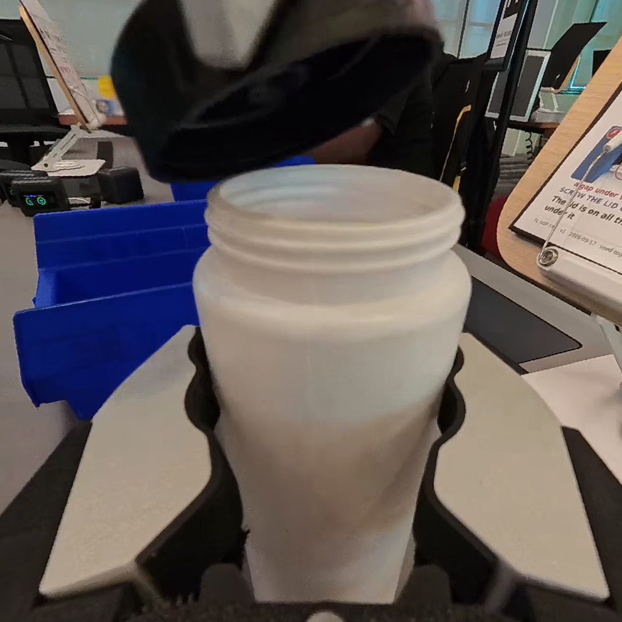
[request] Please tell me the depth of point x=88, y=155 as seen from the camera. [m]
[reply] 1.345 m
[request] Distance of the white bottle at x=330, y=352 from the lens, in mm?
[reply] 79 mm
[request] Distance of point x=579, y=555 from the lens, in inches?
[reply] 2.2 in
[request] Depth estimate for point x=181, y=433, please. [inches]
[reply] 3.2 in
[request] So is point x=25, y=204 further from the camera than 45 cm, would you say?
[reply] yes
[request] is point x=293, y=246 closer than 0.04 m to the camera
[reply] no
